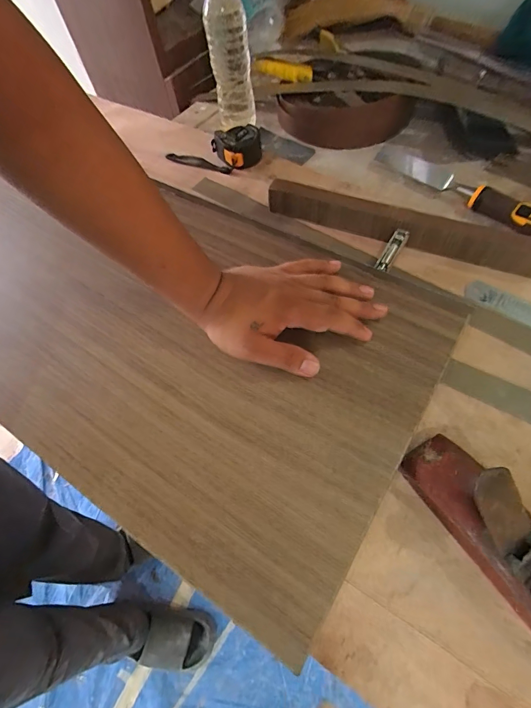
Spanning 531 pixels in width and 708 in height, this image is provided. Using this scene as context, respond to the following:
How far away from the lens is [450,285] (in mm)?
390

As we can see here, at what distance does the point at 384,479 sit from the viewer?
0.284m

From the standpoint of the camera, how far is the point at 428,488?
28.0cm

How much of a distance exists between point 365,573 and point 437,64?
697 millimetres

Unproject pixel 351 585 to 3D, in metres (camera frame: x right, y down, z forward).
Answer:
(0.065, 0.176, 0.275)

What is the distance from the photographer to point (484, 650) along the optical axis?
9.85 inches

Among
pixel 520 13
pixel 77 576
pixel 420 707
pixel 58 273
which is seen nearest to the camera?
pixel 420 707

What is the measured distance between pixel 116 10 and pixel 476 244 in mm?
710

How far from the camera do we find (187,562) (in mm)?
274

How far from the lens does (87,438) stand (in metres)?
0.322

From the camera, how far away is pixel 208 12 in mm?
459

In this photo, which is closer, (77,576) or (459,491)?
(459,491)

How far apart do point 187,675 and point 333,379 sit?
0.932 m

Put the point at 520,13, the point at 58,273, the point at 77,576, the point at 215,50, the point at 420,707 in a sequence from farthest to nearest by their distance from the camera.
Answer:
1. the point at 77,576
2. the point at 520,13
3. the point at 215,50
4. the point at 58,273
5. the point at 420,707

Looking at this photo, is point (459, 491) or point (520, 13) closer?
point (459, 491)

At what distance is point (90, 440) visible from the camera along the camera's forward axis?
1.053 feet

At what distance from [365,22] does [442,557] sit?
821 millimetres

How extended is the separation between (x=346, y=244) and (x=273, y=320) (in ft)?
0.598

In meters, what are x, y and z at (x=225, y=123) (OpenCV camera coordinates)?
(-0.064, -0.370, 0.576)

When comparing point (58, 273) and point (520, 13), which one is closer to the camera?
point (58, 273)

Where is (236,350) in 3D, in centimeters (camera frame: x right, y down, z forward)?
(-2.6, -0.3, 32.2)

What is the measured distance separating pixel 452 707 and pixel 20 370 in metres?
0.446

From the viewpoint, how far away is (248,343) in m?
0.309
